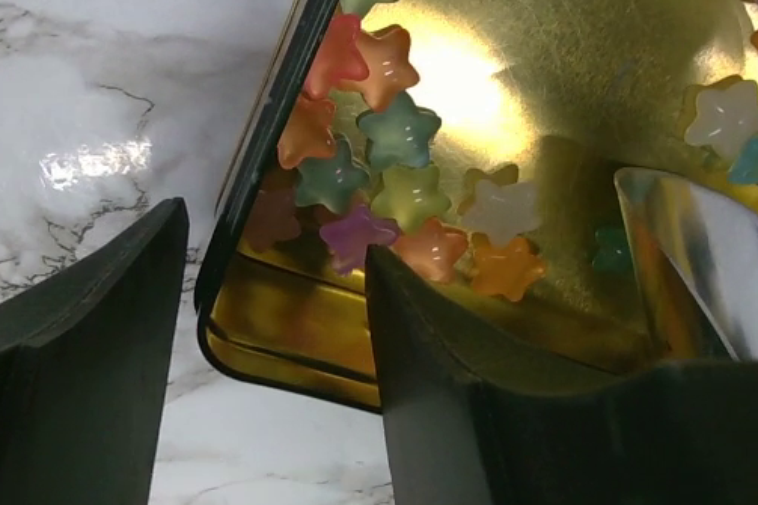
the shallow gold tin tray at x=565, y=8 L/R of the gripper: Right
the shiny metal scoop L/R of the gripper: Right
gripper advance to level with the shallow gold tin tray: 4 centimetres
